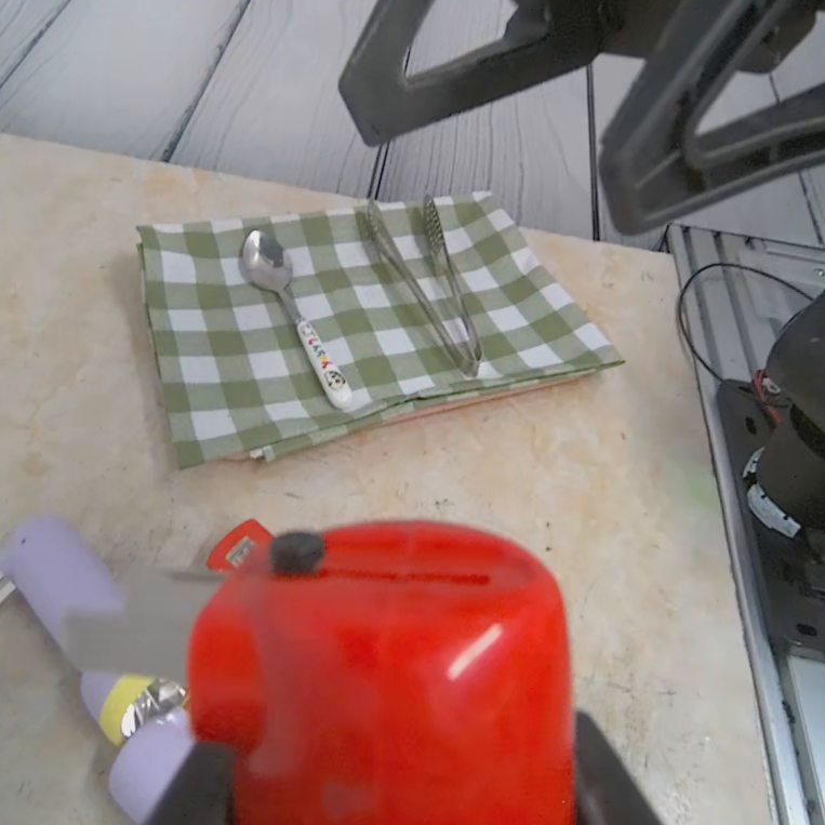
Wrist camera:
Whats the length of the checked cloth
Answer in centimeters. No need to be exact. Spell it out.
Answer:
thirty-one centimetres
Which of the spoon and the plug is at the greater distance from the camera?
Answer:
the spoon
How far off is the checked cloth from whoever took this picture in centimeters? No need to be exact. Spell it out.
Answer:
forty-six centimetres
